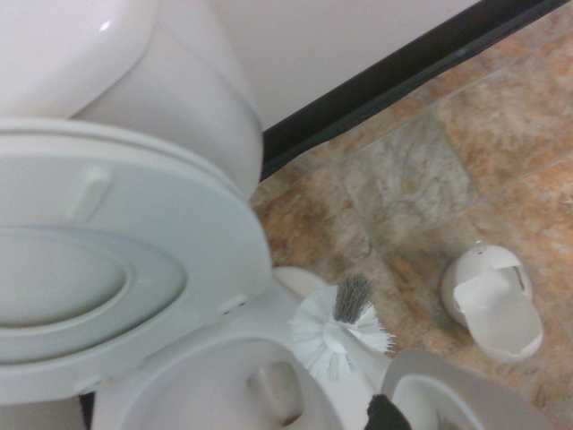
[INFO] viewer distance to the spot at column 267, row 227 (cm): 106
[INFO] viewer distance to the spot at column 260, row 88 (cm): 86
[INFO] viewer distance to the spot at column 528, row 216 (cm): 91
